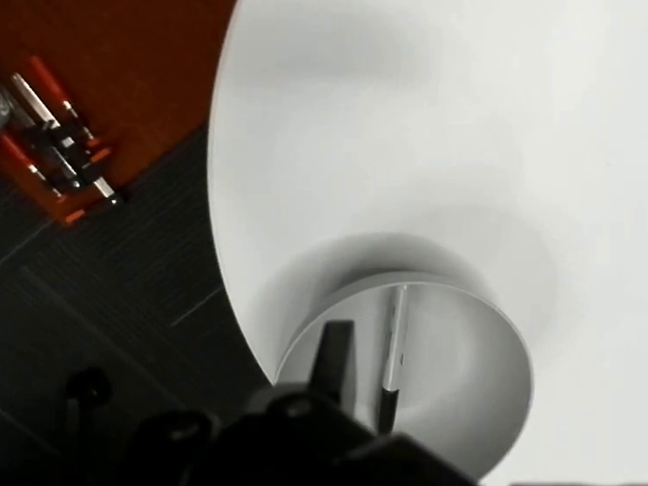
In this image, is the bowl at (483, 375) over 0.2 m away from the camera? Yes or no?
Yes.
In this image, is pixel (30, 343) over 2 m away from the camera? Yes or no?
No.
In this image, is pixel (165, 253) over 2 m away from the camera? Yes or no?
No.
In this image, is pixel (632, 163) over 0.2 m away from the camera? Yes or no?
Yes.
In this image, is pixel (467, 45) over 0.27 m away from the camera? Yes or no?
Yes.
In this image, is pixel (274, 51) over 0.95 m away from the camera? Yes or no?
No.
